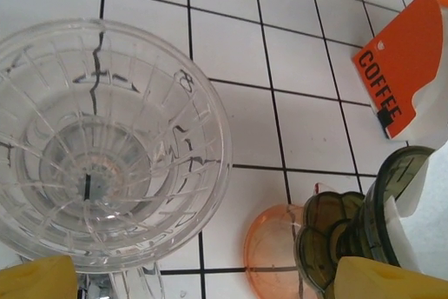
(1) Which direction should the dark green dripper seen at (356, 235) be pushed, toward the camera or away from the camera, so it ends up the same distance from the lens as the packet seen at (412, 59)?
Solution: Away from the camera
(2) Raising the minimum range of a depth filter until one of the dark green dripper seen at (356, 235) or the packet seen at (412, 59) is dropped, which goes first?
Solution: The dark green dripper
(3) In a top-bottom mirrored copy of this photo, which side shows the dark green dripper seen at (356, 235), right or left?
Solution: Right
